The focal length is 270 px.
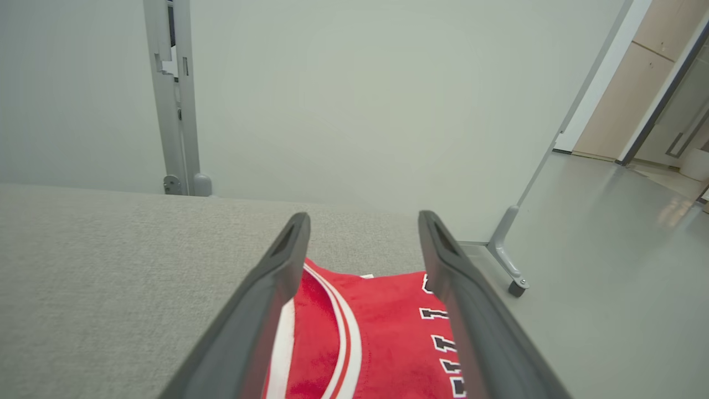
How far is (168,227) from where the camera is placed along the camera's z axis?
0.307 metres

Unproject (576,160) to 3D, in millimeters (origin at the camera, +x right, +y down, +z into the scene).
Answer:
(2746, -491, 3286)

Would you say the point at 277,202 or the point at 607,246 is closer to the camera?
the point at 277,202

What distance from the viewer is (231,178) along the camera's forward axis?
27.56 inches

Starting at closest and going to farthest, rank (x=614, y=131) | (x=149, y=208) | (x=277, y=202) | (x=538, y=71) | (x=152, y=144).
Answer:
(x=149, y=208), (x=277, y=202), (x=152, y=144), (x=538, y=71), (x=614, y=131)

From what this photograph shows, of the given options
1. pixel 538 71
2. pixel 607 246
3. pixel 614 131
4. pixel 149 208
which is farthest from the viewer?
pixel 614 131

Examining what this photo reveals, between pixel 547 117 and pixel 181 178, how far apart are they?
3.257 ft

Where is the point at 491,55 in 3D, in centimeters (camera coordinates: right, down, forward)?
(33.2, -35.0, 64.7)

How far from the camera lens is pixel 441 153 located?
2.502ft

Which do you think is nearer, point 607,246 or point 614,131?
point 607,246

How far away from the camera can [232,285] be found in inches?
10.01

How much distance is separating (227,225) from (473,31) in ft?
2.167

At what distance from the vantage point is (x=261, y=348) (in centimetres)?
6.4

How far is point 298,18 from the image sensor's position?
547 mm

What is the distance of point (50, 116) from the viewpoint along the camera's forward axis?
1.755 feet

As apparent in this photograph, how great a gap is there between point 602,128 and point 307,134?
4.134 metres

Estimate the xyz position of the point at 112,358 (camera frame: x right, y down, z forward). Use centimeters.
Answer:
(-16.6, 10.9, 18.0)

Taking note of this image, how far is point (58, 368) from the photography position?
0.543 feet

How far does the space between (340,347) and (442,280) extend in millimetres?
146

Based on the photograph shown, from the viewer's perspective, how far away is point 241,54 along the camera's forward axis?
0.562 m

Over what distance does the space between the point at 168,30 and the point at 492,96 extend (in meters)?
0.748

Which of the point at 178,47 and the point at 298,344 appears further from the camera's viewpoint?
the point at 178,47

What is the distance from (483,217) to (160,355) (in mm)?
934
